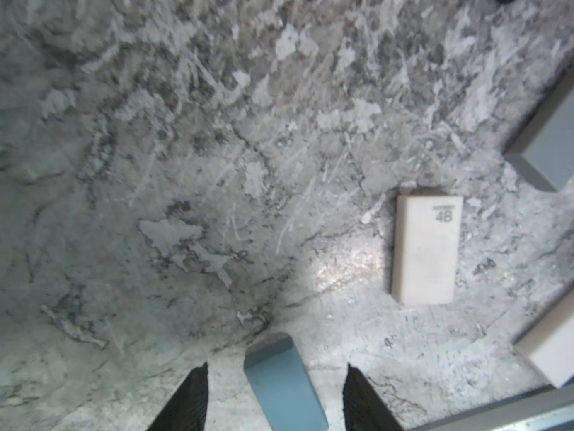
To line the white eraser @ (x=425, y=249) up horizontally with the small blue-grey rectangular eraser @ (x=284, y=394) in the image, which way should it not slide, left or right?
Answer: right
In a mirror-image copy of this picture, where would the white eraser @ (x=425, y=249) be relative to the small blue-grey rectangular eraser @ (x=284, y=394): right or left?
Answer: left
